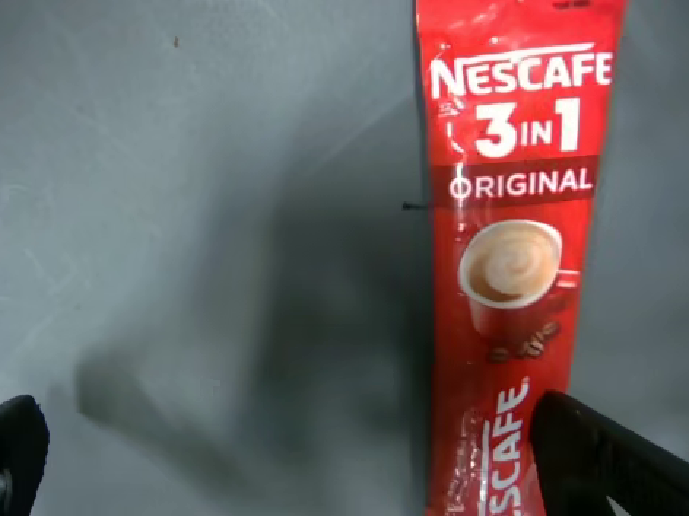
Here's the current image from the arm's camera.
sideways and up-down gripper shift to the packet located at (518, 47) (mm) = right 39 and up 69
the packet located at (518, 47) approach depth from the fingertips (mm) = 17
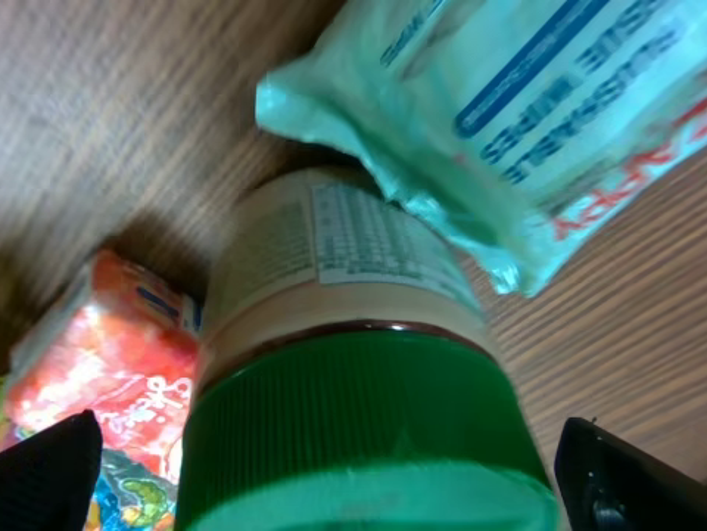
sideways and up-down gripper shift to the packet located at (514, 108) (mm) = right 32 and up 61
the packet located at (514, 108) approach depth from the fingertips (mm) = 14
